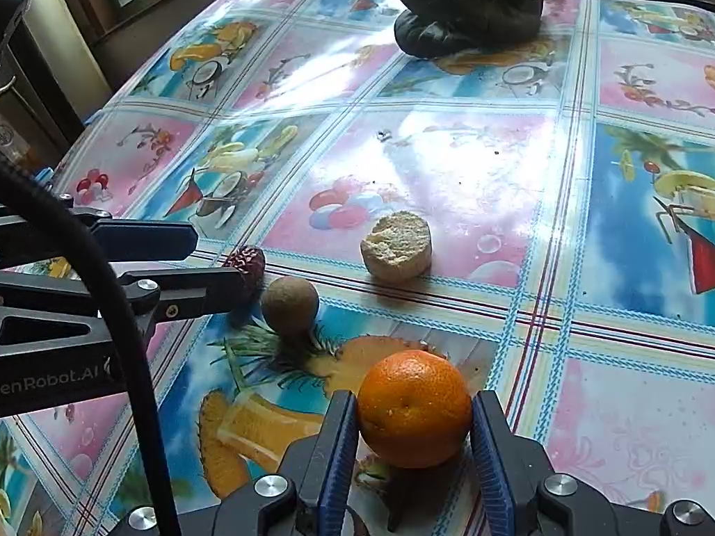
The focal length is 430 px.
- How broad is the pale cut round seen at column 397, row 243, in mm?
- 28 millimetres
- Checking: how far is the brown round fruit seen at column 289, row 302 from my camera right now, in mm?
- 155 millimetres
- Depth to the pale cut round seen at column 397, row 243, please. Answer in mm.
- 166 millimetres
